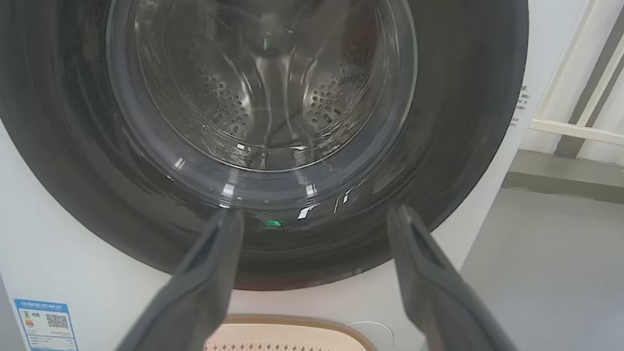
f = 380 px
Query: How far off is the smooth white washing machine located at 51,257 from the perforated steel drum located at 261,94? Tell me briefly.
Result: Roughly 32.5 centimeters.
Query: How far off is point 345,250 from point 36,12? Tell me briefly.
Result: Roughly 37.0 centimeters.
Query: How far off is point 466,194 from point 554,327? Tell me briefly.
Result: Roughly 63.2 centimeters.
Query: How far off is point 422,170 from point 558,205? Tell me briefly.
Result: Roughly 125.5 centimeters.
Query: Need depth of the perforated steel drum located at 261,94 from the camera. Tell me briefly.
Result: Looks like 42.7 centimeters.
